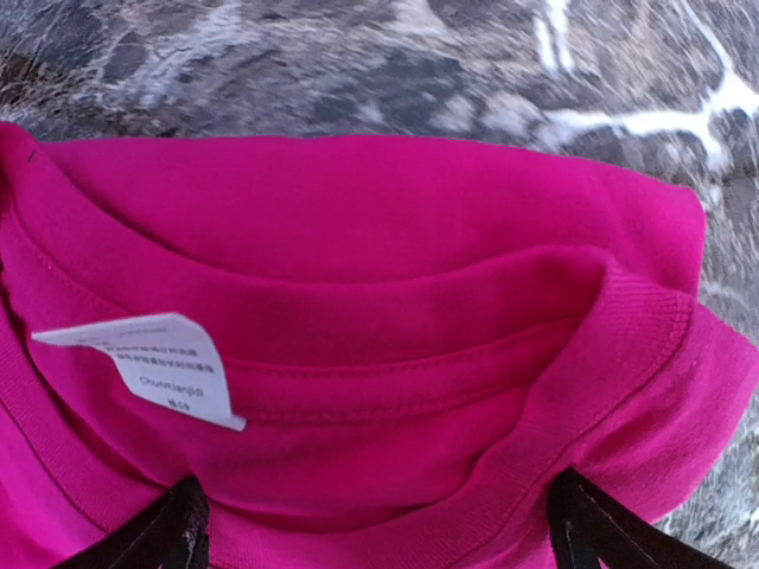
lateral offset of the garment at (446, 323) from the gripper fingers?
Right by 14mm.
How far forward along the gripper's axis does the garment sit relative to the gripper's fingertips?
11mm.
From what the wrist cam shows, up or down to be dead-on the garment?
Up.
